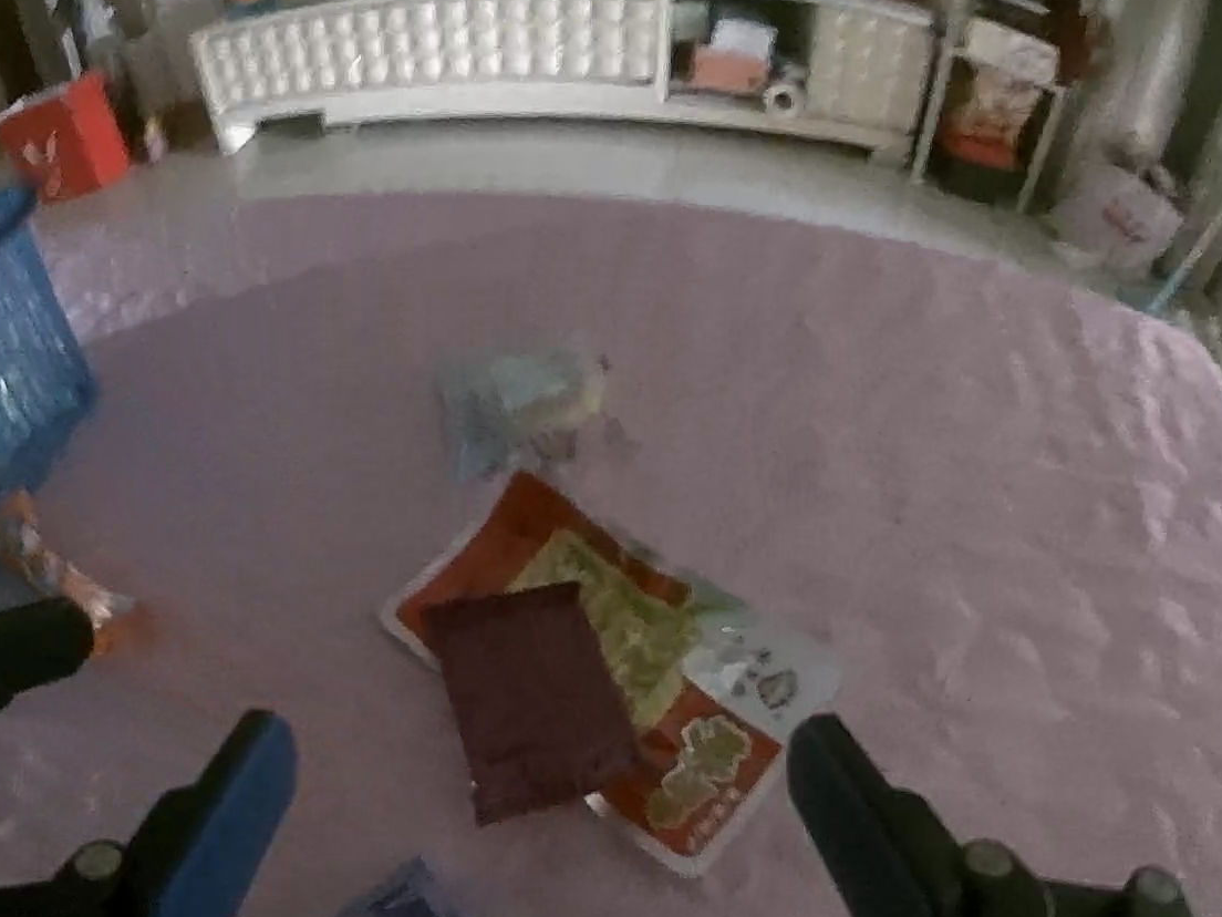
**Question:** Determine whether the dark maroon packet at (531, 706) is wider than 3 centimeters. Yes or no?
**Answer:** yes

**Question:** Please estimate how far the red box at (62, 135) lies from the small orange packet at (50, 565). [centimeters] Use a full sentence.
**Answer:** In the real scene, the red box at (62, 135) and the small orange packet at (50, 565) are separated by 188.8 centimeters, point to point.

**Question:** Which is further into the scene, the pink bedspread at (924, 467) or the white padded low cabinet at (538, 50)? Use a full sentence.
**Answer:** When the pink bedspread at (924, 467) and the white padded low cabinet at (538, 50) are compared by camera distance, the farther is the white padded low cabinet.

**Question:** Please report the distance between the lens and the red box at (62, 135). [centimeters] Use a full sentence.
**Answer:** Looking through the camera, the red box at (62, 135) is about 127.5 centimeters away.

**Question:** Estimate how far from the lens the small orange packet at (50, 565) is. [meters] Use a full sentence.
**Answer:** From the viewpoint of this photo, the small orange packet at (50, 565) is 0.226 meters away.

